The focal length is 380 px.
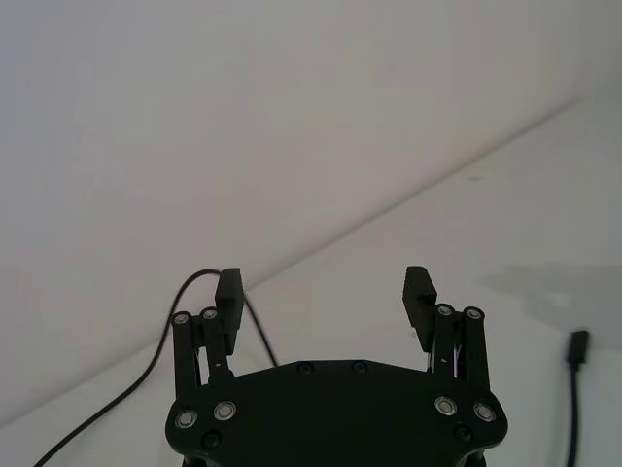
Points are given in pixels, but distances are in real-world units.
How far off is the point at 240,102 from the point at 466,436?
0.360 meters

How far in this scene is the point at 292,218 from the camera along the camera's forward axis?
47.1cm

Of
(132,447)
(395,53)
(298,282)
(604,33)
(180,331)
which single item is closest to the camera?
(180,331)

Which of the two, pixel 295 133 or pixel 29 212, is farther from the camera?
pixel 295 133

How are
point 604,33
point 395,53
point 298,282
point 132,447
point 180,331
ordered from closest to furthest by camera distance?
point 180,331 < point 132,447 < point 298,282 < point 395,53 < point 604,33

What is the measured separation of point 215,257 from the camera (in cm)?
41.5

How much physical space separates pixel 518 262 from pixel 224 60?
13.16 inches

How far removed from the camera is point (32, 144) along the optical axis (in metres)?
0.293

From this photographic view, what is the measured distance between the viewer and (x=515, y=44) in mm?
563

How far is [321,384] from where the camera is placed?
106mm

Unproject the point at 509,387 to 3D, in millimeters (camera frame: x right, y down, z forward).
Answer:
(134, 102, 254)

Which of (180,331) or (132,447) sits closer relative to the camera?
(180,331)

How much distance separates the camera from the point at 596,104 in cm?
70.9

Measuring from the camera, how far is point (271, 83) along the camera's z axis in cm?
39.0

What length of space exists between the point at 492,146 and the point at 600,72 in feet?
1.129

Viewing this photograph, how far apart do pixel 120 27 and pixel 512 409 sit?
1.316 ft

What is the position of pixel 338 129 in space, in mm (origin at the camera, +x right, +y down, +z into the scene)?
(34, -126, 459)

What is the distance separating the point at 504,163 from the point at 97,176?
1.665 feet

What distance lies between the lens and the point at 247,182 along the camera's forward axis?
1.371ft

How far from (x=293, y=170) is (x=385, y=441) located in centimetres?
38.1

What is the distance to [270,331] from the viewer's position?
1.082 ft

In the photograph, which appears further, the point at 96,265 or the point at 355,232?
the point at 355,232

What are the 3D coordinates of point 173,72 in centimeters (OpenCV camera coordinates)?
(-12.2, -14.5, 33.9)
